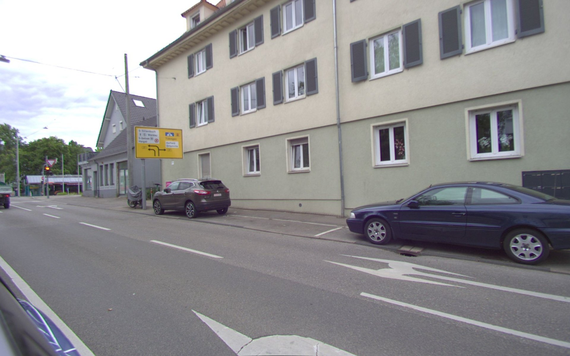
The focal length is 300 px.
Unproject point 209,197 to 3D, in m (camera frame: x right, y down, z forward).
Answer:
(-2.87, 0.82, 12.00)

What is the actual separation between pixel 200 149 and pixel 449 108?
12.6 metres

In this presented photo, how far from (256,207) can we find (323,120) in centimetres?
528

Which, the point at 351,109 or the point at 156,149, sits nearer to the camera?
the point at 351,109

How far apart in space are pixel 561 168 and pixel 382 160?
4.53 m

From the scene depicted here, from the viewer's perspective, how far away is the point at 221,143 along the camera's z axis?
1563cm

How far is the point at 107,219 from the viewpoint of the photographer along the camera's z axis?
39.4 ft

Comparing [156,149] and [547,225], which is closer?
[547,225]

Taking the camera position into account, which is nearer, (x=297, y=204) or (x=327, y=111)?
(x=327, y=111)

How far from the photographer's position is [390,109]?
32.3ft

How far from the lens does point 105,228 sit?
973 cm

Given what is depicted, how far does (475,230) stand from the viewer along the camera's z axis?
557 centimetres

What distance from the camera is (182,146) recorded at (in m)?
17.0

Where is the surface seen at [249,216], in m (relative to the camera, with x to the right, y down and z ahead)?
(-1.26, 1.54, 11.93)

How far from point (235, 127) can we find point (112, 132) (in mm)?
28446

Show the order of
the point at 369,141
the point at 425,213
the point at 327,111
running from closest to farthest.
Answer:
the point at 425,213 → the point at 369,141 → the point at 327,111

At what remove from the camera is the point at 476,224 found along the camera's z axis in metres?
5.50

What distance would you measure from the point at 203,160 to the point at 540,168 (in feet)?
47.8

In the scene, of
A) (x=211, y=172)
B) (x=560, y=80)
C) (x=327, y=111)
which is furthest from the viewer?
(x=211, y=172)

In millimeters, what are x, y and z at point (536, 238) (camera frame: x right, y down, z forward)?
(4352, 1020, 5027)

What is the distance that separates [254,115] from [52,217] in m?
10.3

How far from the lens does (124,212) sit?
15262 mm

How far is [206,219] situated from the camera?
37.2 feet
